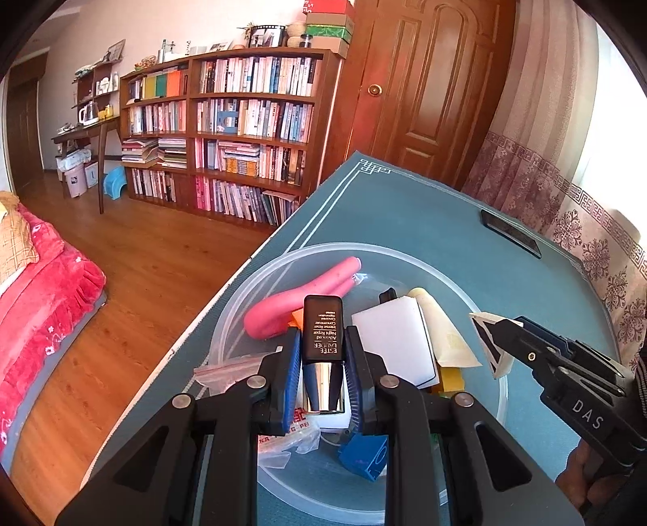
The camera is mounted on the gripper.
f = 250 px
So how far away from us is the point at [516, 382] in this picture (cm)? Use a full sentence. Looking through the camera, the point at [516, 382] is about 17.2 centimeters away.
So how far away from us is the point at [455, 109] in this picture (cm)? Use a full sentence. Looking through the camera, the point at [455, 109] is about 95.3 centimeters away.
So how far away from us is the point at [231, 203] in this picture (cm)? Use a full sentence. Looking through the camera, the point at [231, 203] is about 148.0 centimeters away.
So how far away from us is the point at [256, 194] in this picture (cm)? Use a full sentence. Looking through the camera, the point at [256, 194] is about 140.3 centimeters away.
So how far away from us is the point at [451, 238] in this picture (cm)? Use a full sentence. Looking through the camera, the point at [451, 238] is about 34.4 centimeters away.
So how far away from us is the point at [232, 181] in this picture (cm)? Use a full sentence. Looking through the camera, the point at [232, 181] is about 136.1 centimeters away.
